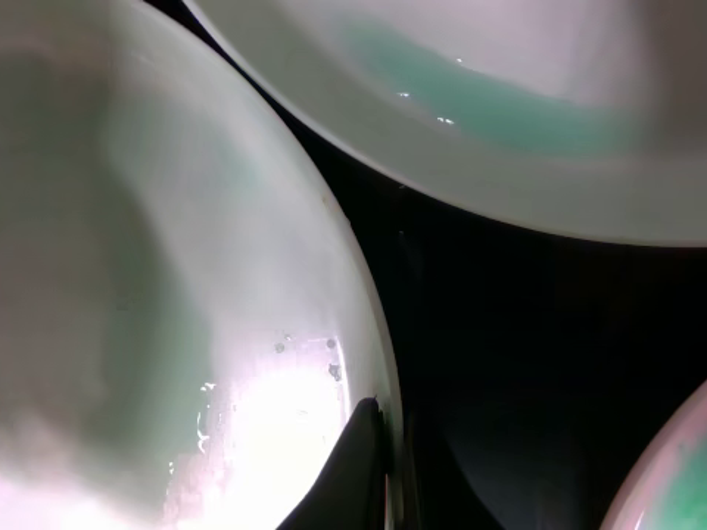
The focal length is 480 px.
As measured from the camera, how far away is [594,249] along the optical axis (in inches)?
3.43

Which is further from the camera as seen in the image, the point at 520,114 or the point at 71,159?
the point at 71,159

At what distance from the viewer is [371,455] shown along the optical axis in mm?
70

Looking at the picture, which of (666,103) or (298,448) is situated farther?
(298,448)

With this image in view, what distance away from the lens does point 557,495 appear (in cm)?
9.5

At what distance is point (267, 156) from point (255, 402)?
0.183 feet

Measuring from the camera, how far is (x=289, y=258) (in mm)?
100

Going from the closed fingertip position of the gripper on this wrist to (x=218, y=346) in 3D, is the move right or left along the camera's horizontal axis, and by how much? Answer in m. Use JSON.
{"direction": "left", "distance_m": 0.037}

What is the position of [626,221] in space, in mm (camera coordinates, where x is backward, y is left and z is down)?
(-75, -45, -7)

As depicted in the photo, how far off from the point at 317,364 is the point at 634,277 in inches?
2.58

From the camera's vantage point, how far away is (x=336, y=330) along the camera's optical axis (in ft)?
0.324

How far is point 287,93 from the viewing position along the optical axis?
0.085 meters

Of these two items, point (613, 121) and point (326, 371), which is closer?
point (613, 121)

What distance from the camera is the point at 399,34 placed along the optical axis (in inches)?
3.20

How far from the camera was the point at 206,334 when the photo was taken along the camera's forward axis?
0.114 m

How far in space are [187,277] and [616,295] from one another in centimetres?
9.1

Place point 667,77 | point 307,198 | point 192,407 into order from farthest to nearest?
point 192,407 → point 307,198 → point 667,77

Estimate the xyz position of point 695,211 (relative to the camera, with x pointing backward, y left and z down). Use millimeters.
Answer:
(-72, -54, -9)

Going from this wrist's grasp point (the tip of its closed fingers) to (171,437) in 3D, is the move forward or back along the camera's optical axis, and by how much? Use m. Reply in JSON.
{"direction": "forward", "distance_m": 0.026}

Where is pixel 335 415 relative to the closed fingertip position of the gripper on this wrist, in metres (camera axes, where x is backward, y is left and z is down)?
(-0.009, 0.010, -0.002)

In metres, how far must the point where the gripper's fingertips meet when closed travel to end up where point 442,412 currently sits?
0.013

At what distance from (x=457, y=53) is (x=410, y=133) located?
1.5 cm

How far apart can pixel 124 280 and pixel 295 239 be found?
0.048m

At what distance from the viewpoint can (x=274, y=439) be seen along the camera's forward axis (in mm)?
111

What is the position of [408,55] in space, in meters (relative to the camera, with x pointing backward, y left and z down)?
(-0.081, -0.010, -0.036)

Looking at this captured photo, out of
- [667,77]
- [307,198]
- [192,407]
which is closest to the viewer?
[667,77]

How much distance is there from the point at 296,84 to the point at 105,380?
8.8cm
